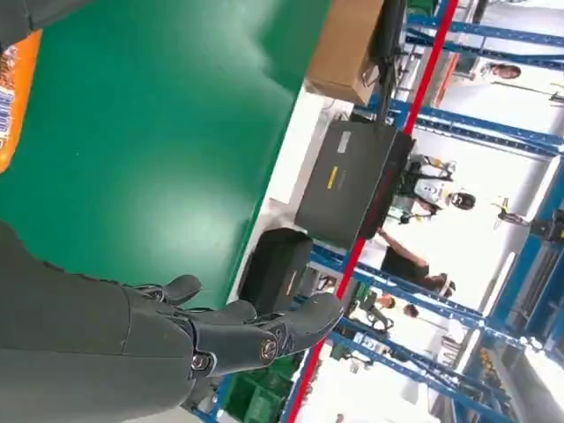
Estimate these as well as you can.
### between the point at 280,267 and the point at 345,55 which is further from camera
point at 280,267

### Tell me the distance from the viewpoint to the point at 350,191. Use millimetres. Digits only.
1080

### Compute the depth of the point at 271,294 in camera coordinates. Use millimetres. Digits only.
988

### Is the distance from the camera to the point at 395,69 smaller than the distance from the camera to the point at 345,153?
yes

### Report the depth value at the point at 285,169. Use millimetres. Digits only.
897

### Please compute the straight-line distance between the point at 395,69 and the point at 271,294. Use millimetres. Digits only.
606

